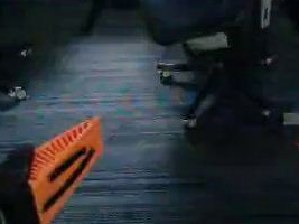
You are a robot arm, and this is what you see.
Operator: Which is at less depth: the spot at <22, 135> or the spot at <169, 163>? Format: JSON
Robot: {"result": "spot at <169, 163>"}
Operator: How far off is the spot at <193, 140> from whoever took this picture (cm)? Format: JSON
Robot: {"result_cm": 117.5}
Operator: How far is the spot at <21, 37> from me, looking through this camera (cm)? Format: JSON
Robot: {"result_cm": 191.2}
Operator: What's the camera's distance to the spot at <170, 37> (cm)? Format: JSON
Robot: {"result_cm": 90.4}
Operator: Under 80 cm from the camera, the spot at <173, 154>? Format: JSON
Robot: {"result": false}
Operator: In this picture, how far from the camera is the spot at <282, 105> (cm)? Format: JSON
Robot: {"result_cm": 120.4}
